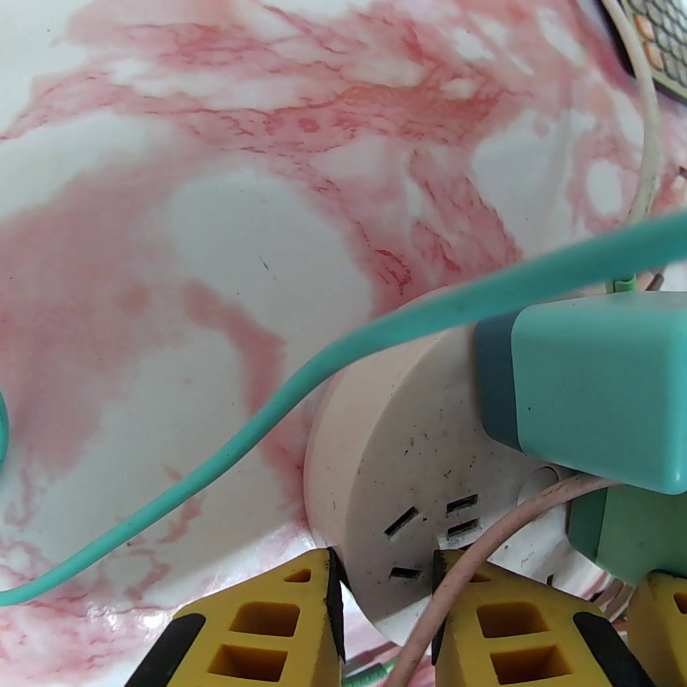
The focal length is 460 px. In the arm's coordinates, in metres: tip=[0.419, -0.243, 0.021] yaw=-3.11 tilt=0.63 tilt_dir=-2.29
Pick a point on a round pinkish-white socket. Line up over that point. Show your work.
Round pinkish-white socket: pixel (398, 456)
Where the gripper would land: (360, 554)
Error right in the picture: about 0.003 m
Error up in the picture: about 0.026 m
Picture right, in the arm's axes = (cos(yaw), sin(yaw)) = (cos(-3.11), sin(-3.11)) = (-1.000, -0.032)
Picture up, in the arm's axes = (-sin(yaw), cos(yaw)) = (0.032, -1.000)
Move = error right * picture right + error up * picture up = 0.003 * (-1.000, -0.032) + 0.026 * (0.032, -1.000) = (-0.002, -0.026) m
Goal = tip + move = (0.419, -0.243) + (-0.002, -0.026) = (0.417, -0.269) m
Distance to move = sqrt((-0.002)^2 + (-0.026)^2) = 0.026 m
Already lined up (within 0.02 m)? 0.026 >= 0.02, so no
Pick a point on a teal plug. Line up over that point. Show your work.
Teal plug: pixel (612, 389)
Where the gripper would land: (360, 554)
Error right in the picture: about 0.017 m
Error up in the picture: about 0.040 m
Picture right, in the arm's axes = (cos(yaw), sin(yaw)) = (cos(-3.11), sin(-3.11)) = (-1.000, -0.032)
Picture up, in the arm's axes = (-sin(yaw), cos(yaw)) = (0.032, -1.000)
Move = error right * picture right + error up * picture up = 0.017 * (-1.000, -0.032) + 0.040 * (0.032, -1.000) = (-0.016, -0.041) m
Goal = tip + move = (0.419, -0.243) + (-0.016, -0.041) = (0.403, -0.284) m
Distance to move = sqrt((-0.016)^2 + (-0.041)^2) = 0.044 m
Already lined up (within 0.02 m)? 0.044 >= 0.02, so no
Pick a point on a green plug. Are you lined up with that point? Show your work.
Green plug: pixel (666, 530)
Where the gripper would land: (360, 554)
Error right in the picture: about 0.044 m
Error up in the picture: about 0.010 m
Picture right, in the arm's axes = (cos(yaw), sin(yaw)) = (cos(-3.11), sin(-3.11)) = (-1.000, -0.032)
Picture up, in the arm's axes = (-sin(yaw), cos(yaw)) = (0.032, -1.000)
Move = error right * picture right + error up * picture up = 0.044 * (-1.000, -0.032) + 0.010 * (0.032, -1.000) = (-0.044, -0.011) m
Goal = tip + move = (0.419, -0.243) + (-0.044, -0.011) = (0.375, -0.254) m
Distance to move = sqrt((-0.044)^2 + (-0.011)^2) = 0.045 m
Lined up (within 0.02 m)? 0.045 >= 0.02, so no
